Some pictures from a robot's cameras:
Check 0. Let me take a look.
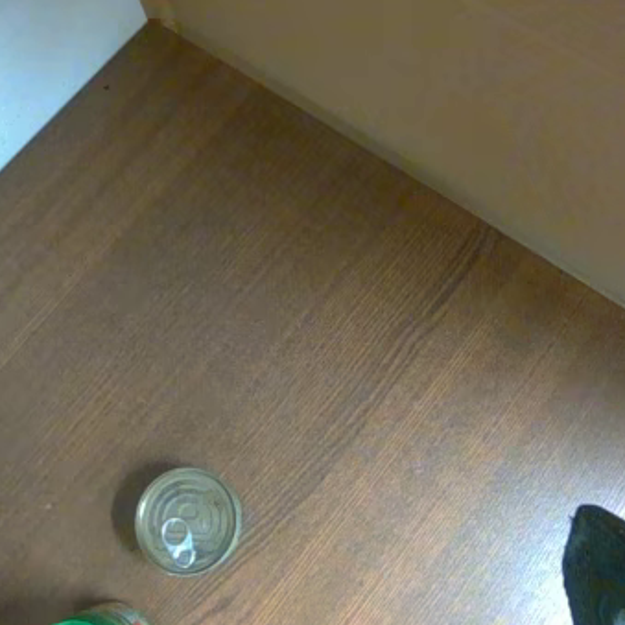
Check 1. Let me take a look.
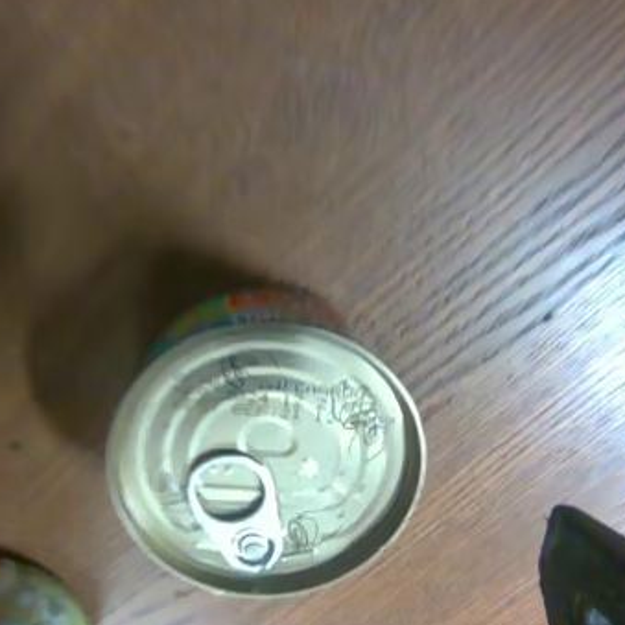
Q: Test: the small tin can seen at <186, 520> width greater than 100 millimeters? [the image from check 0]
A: No.
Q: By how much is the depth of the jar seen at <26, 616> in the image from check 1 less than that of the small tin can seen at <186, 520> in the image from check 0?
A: 261 millimeters.
